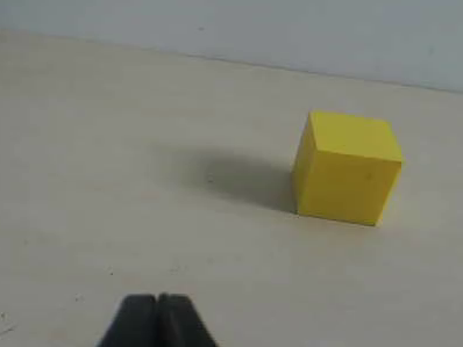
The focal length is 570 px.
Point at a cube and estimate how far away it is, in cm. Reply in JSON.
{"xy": [346, 166], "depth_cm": 40.4}
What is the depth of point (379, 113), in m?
0.576
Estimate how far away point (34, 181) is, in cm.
44.2
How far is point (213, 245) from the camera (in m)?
0.397
